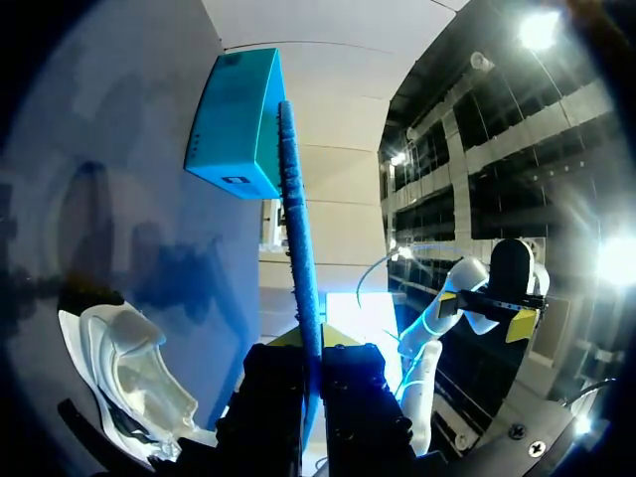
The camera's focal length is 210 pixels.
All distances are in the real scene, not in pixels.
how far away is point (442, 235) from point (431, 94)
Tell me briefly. My estimate is 3.89 metres.
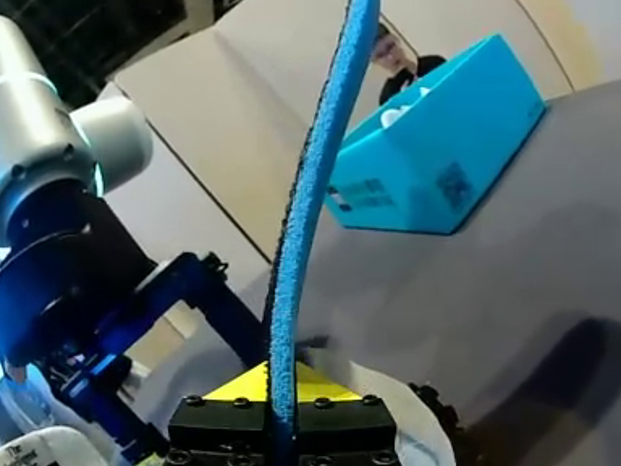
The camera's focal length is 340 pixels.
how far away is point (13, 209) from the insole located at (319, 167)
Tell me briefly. My estimate is 0.17 metres.
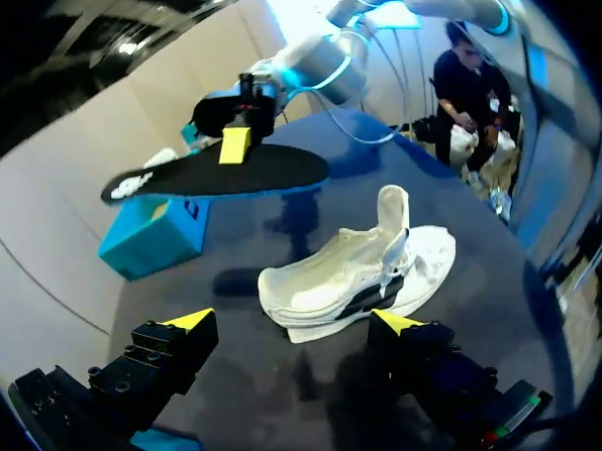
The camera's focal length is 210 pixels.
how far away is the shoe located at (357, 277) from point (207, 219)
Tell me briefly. My estimate is 0.48 metres.
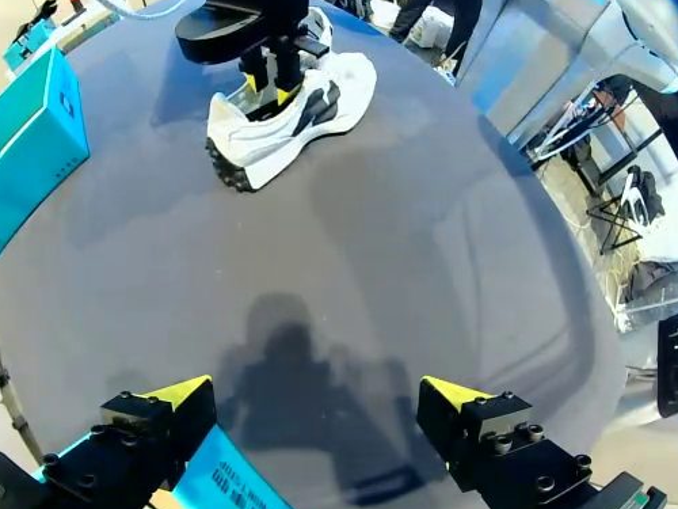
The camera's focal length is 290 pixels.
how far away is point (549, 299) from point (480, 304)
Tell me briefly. My estimate is 0.15 metres.
